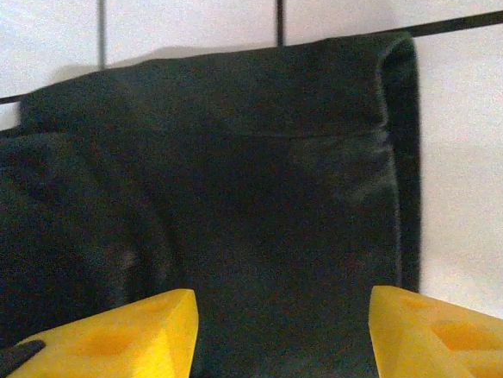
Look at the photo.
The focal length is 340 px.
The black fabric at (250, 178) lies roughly 5.6 cm from the fingertips.
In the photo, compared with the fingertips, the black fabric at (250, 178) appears higher.
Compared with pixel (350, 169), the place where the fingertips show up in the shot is lower.
